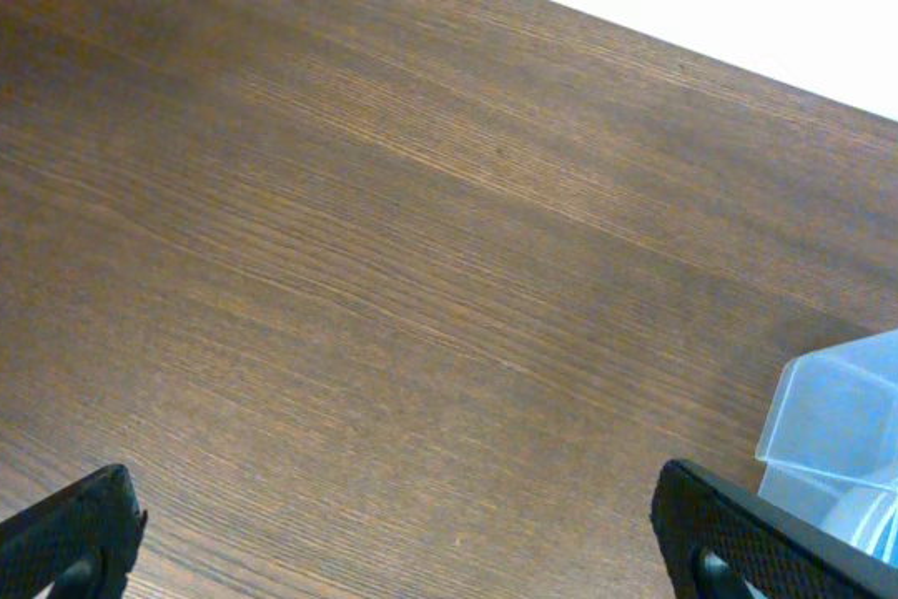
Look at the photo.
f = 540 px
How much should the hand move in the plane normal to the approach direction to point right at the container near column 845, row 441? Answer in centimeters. right: 25.3 cm, down: 13.5 cm
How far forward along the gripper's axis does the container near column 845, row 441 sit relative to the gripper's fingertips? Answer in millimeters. approx. 169 mm
